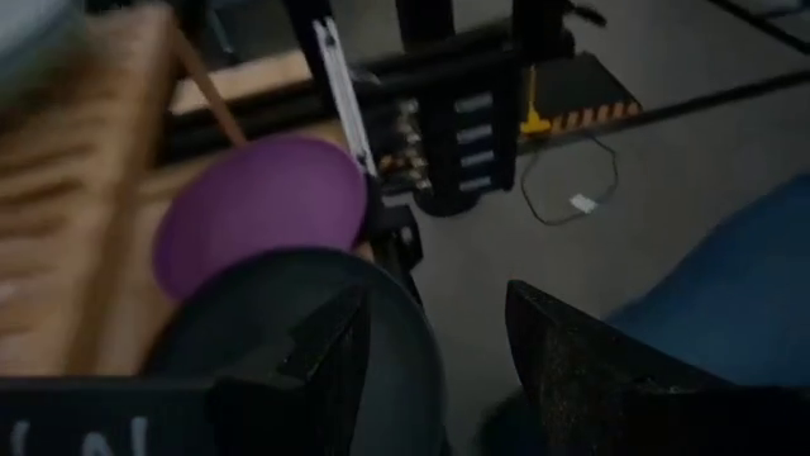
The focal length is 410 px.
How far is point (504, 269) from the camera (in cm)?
125.0
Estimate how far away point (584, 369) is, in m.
0.070
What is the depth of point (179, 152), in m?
0.487
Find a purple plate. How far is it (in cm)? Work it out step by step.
Location: (276, 198)
Endpoints: (156, 239), (364, 177)
Span in the image = sqrt((364 - 156)^2 + (239 - 177)^2) = 217 px
Physical span: about 20.2 cm
Distance = focal length * physical span / span in the image = 410 * 20.2 / 217 = 38.2 cm
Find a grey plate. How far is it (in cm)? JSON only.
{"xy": [268, 291], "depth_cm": 31.1}
